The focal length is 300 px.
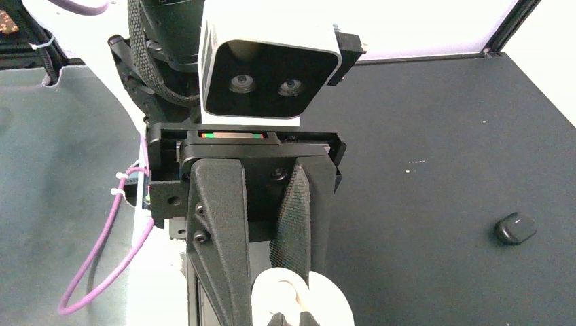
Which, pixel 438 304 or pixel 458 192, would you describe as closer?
pixel 438 304

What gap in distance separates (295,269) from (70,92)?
59.5 cm

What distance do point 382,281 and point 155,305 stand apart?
11.49 inches

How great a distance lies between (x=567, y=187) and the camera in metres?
0.507

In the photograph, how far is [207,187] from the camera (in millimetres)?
119

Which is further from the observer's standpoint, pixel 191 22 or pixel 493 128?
pixel 493 128

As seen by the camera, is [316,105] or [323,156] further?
[316,105]

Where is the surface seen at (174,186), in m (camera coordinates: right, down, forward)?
(-0.050, 0.010, 0.134)

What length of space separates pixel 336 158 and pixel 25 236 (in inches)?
17.51

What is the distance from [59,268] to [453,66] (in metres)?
0.820

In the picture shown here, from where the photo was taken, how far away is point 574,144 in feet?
1.856

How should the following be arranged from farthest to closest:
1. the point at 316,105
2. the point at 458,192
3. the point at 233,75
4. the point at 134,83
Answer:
the point at 316,105 > the point at 458,192 > the point at 134,83 > the point at 233,75

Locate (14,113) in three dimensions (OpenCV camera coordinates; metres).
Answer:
(-0.462, -0.087, 0.498)

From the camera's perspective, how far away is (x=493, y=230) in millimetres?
450

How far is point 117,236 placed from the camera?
397mm

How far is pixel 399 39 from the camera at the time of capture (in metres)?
0.687

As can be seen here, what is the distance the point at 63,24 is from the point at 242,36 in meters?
0.329

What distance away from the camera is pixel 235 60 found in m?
0.098

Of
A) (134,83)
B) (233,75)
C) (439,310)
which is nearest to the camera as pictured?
(233,75)

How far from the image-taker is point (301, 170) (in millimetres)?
135

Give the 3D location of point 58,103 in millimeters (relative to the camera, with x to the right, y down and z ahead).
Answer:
(-401, -107, 517)

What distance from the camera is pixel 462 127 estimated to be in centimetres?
56.7

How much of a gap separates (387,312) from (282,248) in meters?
0.307
